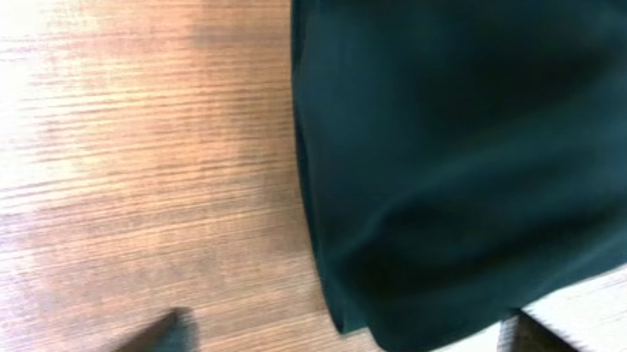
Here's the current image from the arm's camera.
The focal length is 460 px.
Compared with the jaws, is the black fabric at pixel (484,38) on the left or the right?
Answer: right
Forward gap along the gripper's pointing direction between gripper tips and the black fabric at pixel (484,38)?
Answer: 0.127 meters
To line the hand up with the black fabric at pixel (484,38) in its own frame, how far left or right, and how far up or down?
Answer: 0.057 meters to the right; 0.036 meters up
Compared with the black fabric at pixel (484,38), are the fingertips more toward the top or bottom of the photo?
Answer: bottom
